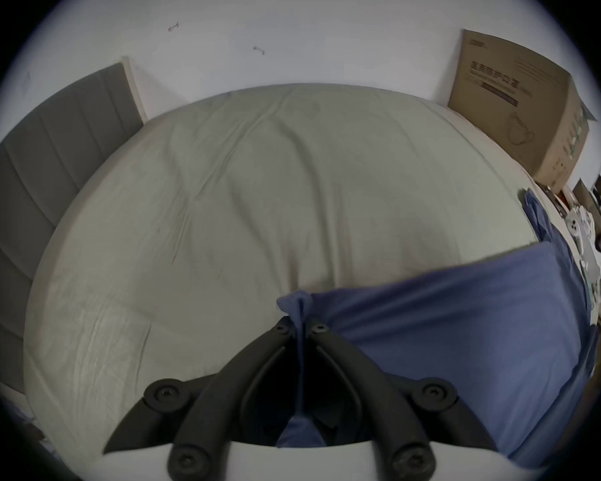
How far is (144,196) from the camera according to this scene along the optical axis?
196mm

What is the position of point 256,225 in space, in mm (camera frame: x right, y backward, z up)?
(-37, -156, 13)

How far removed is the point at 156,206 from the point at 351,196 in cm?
22.1

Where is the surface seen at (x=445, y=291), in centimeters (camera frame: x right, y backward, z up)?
(11.6, -11.9, -4.1)

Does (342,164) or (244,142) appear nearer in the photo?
(342,164)

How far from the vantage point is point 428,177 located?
0.640 ft

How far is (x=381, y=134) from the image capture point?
10.38 inches

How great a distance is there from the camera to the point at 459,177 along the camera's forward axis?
20.3cm

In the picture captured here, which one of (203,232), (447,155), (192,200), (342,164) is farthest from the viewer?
(447,155)

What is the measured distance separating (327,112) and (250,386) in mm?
417

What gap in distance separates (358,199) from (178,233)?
0.572 ft

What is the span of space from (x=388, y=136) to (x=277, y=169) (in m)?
0.202

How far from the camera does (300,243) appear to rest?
0.473ft

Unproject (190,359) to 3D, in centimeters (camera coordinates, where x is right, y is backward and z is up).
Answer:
(-7.2, -9.5, -7.8)

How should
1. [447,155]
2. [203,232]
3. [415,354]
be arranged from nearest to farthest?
[415,354] < [203,232] < [447,155]

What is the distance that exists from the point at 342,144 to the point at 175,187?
0.227m

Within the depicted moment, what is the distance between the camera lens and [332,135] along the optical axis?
0.254m

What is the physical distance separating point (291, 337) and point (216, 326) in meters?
0.058

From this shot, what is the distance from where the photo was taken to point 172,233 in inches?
6.12

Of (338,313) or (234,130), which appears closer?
(338,313)

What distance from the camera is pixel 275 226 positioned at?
0.508ft

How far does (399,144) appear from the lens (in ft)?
0.803

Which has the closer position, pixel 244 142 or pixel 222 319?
pixel 222 319
